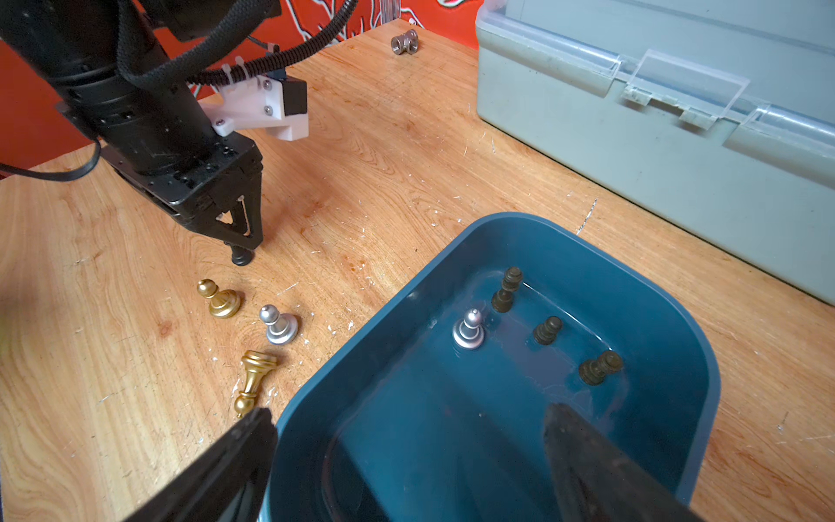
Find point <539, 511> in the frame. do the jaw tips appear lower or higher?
higher
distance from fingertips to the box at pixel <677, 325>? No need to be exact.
7 inches
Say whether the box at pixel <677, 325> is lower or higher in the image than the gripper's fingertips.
higher
